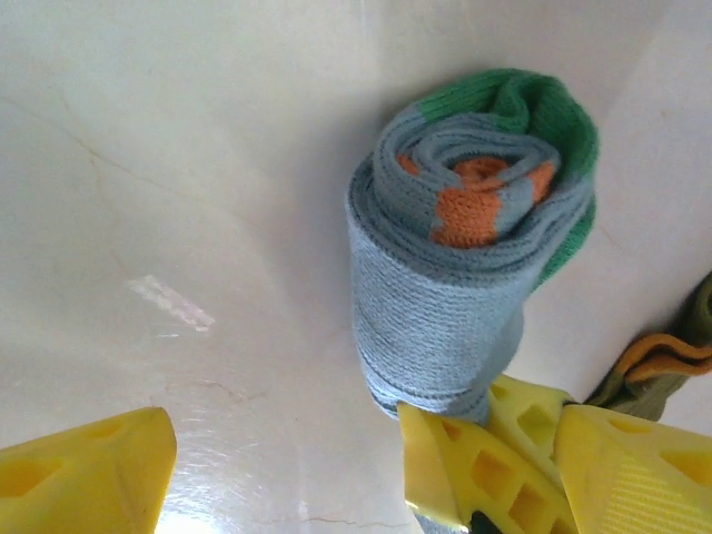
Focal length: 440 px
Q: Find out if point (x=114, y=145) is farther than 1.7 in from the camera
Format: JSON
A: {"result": true}
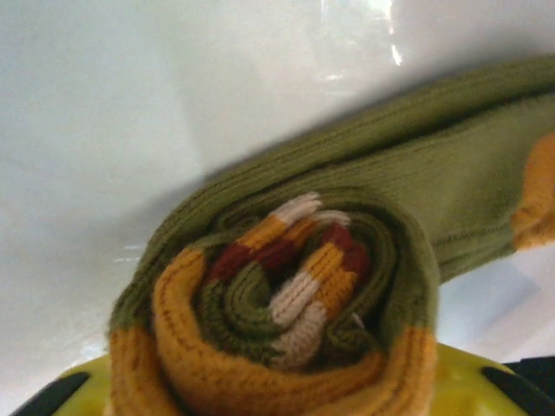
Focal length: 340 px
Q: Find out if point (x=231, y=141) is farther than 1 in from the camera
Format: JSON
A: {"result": true}
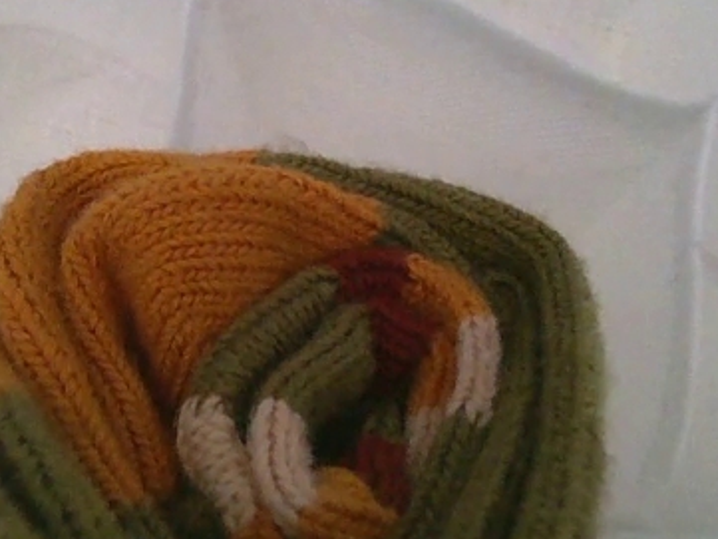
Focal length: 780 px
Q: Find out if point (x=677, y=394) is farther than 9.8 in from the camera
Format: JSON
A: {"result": false}
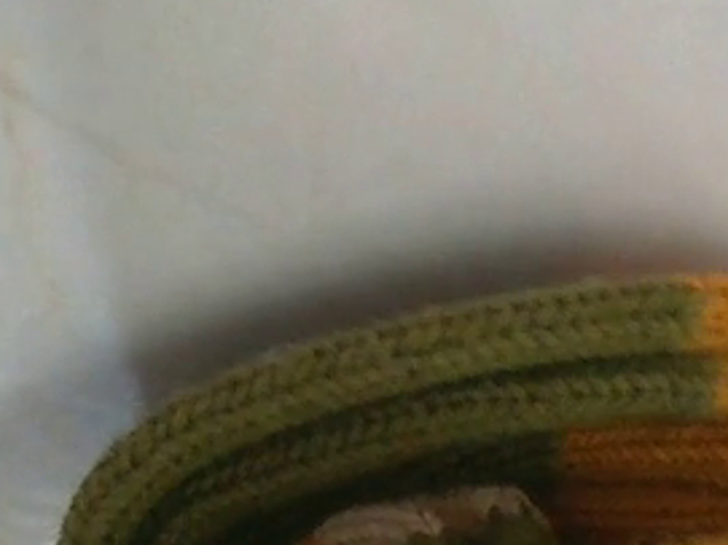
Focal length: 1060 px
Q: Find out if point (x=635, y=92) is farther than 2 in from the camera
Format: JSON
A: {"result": true}
